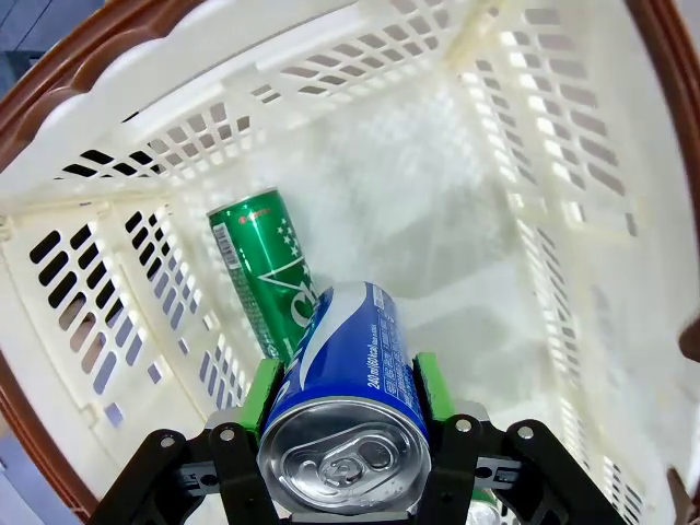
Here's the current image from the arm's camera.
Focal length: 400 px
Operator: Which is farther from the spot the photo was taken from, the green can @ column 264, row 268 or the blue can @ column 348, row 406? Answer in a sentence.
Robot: Ranking the green can @ column 264, row 268 and the blue can @ column 348, row 406 by depth, the farther comes out as the green can.
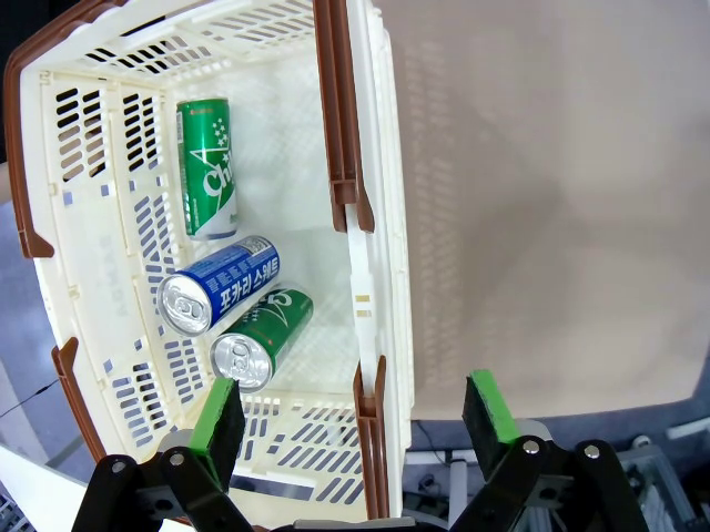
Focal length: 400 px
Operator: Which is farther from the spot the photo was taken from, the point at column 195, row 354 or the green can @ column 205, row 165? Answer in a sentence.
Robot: Ranking the point at column 195, row 354 and the green can @ column 205, row 165 by depth, the farther comes out as the point at column 195, row 354.
